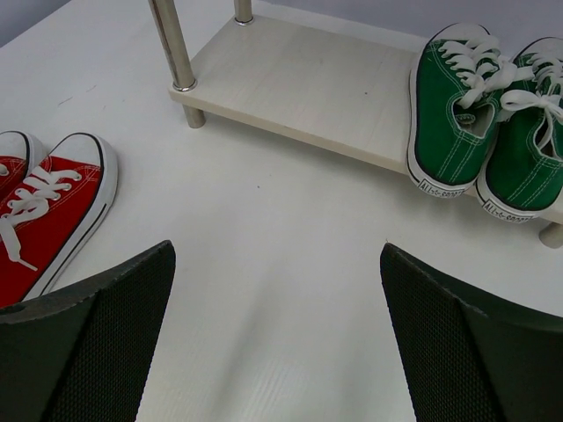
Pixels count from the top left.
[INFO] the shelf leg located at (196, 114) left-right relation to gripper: left
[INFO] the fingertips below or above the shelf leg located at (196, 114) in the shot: below
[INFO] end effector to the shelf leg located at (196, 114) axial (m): 0.31
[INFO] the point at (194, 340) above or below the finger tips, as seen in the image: below
